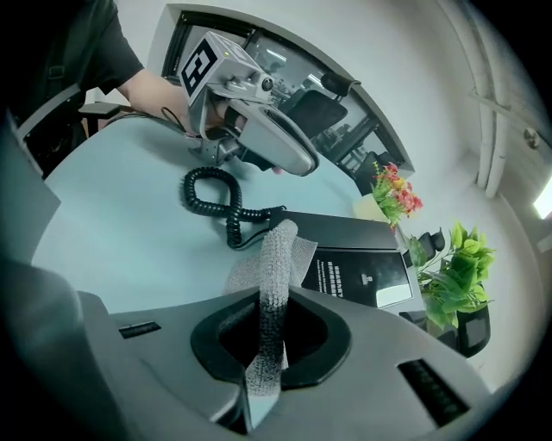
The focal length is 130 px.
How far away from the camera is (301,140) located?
140mm

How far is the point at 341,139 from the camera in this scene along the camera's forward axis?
176.3 cm

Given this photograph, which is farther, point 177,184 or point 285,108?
point 285,108

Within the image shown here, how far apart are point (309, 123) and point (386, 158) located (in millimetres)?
1448

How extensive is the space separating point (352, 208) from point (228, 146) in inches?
15.84

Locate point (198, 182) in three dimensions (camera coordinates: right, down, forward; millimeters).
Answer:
(-105, -52, 160)

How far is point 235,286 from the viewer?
127mm

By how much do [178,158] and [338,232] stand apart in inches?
10.06

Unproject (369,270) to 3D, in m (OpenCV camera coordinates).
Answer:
(0.110, 0.059, 0.128)

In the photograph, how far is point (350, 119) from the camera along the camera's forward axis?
58.14 inches

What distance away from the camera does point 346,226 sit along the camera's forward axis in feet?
0.530

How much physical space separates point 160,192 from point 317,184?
1.138ft

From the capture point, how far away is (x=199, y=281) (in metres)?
0.105

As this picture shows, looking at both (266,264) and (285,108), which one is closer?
(266,264)

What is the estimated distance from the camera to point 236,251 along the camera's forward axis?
140mm

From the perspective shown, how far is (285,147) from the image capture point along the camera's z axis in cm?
11.4

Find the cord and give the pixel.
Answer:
[227,202]

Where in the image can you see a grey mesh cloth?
(274, 257)

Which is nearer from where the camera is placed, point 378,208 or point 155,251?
point 155,251
